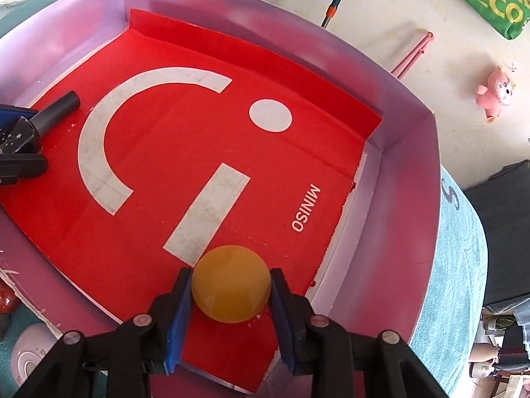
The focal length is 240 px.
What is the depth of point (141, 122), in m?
0.15
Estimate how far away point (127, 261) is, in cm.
12.3
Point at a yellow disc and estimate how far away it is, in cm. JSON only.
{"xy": [231, 277], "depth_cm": 10.9}
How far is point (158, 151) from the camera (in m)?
0.15
